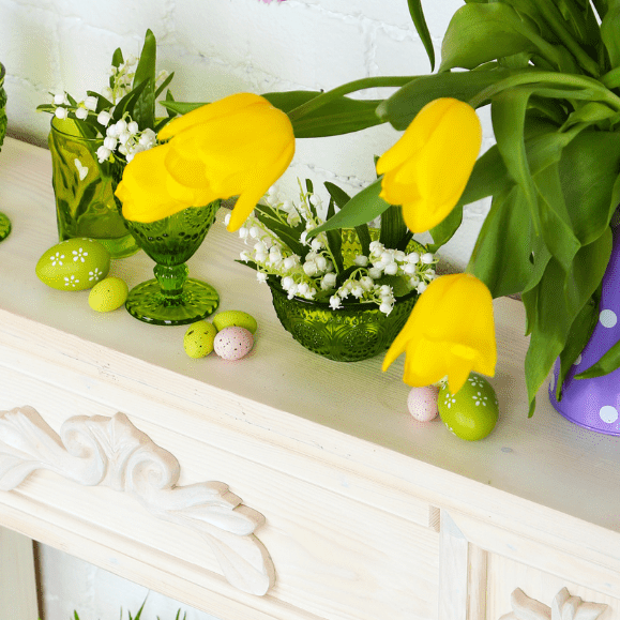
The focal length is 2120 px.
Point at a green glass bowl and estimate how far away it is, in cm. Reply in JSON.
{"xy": [341, 324], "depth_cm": 132.6}
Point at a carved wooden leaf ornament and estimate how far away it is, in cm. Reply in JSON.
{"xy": [131, 475], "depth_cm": 142.7}
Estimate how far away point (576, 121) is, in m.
1.178
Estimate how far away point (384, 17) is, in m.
1.432
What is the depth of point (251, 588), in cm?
140.1
